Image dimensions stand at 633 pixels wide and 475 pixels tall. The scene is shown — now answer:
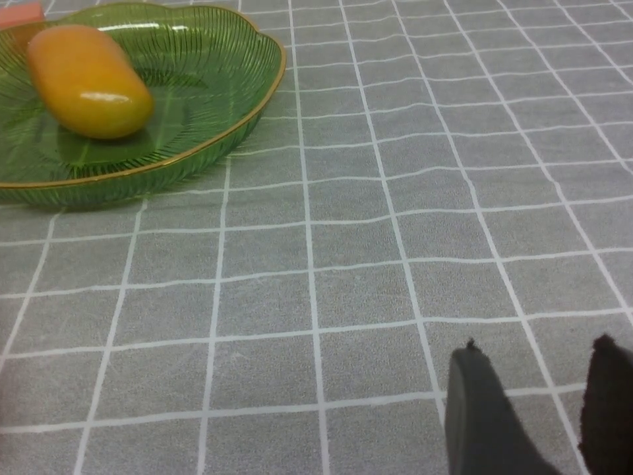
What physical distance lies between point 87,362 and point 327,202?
157 mm

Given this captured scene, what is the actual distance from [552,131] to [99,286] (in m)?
0.293

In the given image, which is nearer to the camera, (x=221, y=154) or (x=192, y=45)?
(x=221, y=154)

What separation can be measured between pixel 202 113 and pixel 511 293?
25.4 cm

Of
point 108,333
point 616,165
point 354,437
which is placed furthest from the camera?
point 616,165

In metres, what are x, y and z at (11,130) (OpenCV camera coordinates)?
(-0.211, -0.074, 0.414)

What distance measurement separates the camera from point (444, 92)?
0.440 meters

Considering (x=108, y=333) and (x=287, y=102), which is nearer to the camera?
(x=108, y=333)

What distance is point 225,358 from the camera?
26.9 centimetres

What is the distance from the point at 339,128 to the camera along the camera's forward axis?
0.412 m

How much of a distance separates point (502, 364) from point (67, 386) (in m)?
0.190

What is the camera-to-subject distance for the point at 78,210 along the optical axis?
35.7 centimetres

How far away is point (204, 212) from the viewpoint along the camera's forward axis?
351 millimetres

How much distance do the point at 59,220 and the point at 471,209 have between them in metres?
0.240

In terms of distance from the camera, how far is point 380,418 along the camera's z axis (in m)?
0.241

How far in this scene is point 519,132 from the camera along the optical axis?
1.290ft

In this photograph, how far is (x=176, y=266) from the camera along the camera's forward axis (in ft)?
1.040

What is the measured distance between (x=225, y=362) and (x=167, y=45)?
0.996 ft

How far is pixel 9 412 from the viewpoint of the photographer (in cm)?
25.4

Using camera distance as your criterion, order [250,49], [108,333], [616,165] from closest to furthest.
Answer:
[108,333]
[616,165]
[250,49]

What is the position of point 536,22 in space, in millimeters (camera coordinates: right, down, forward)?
(187, -183, 520)

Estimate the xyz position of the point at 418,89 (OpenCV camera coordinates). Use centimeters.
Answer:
(7.5, -10.9, 44.6)

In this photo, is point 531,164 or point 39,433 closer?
point 39,433
